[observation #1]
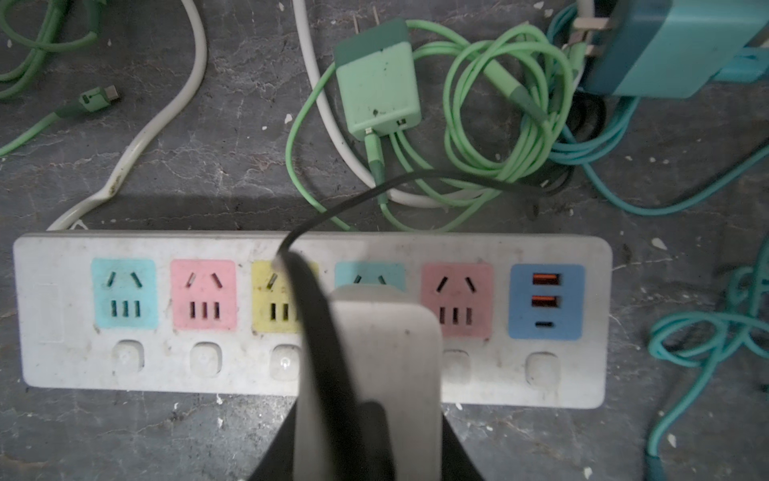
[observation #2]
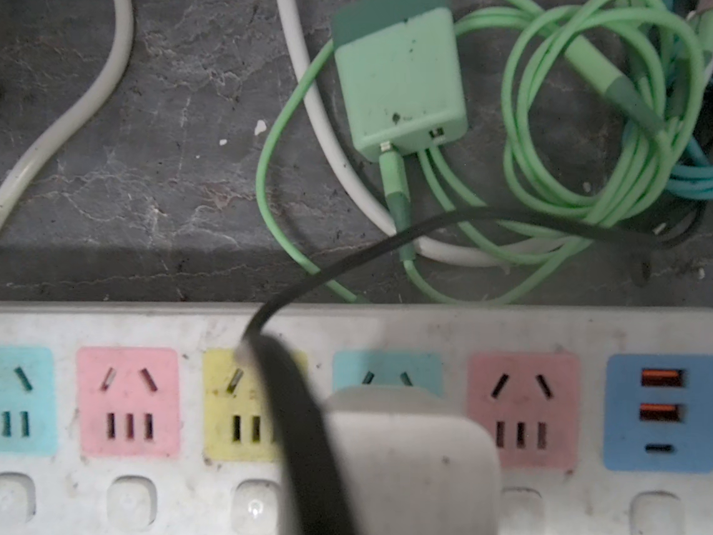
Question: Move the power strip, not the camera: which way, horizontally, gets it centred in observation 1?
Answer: right

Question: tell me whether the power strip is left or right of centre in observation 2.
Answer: left

